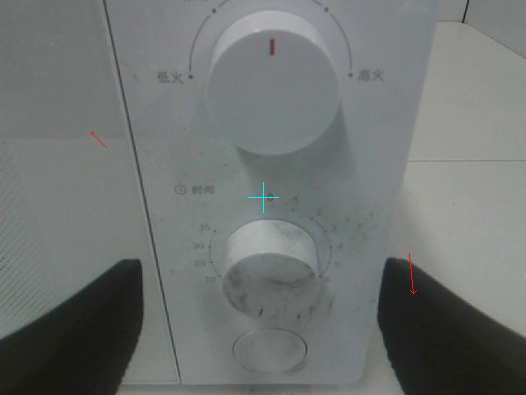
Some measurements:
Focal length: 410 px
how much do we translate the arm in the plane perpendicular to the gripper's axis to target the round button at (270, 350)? Move the gripper 5 mm to the right and 77 mm down.
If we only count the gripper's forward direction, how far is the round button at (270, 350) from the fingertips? About 58 mm.
